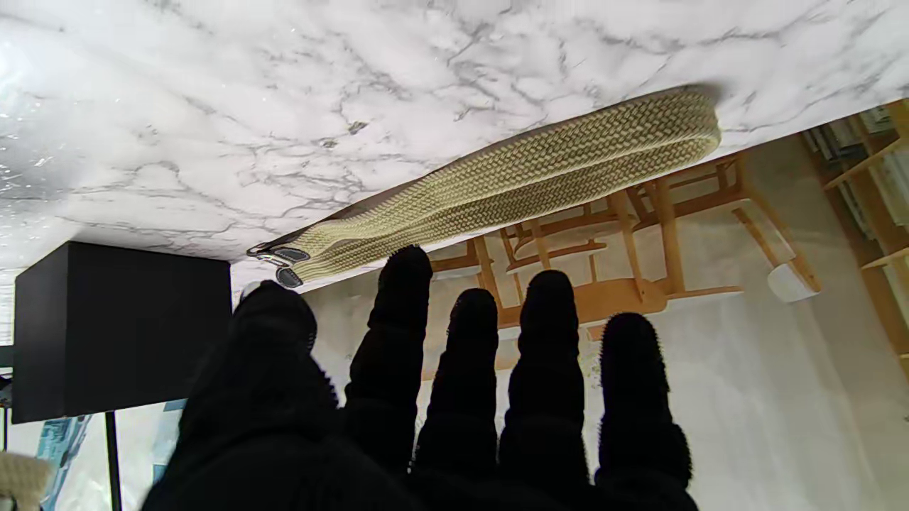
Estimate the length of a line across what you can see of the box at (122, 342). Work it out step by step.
True size ≈ 14.3 cm
Edges: (122, 248), (122, 408)
Size in pixels = 408 - 248 = 160 px
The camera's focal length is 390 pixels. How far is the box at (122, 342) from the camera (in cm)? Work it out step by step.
Depth = focal length * true size / size in pixels = 390 * 14.3 / 160 = 34.9 cm
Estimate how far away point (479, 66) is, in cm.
20.0
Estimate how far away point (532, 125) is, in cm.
26.4
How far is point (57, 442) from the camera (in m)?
2.078
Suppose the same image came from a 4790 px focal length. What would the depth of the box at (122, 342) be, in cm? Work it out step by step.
Depth = focal length * true size / size in pixels = 4790 * 14.3 / 160 = 428.1 cm
